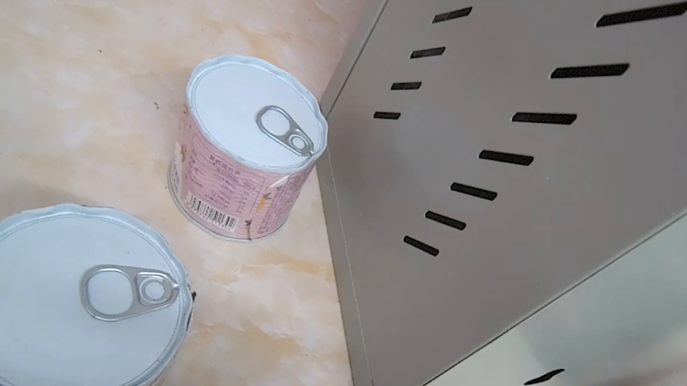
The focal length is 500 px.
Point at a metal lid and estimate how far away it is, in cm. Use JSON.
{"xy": [68, 286], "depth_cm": 17.6}
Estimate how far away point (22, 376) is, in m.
0.159
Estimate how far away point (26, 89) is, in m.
0.269
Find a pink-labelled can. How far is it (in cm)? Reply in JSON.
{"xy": [250, 143], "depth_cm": 24.8}
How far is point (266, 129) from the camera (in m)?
0.256
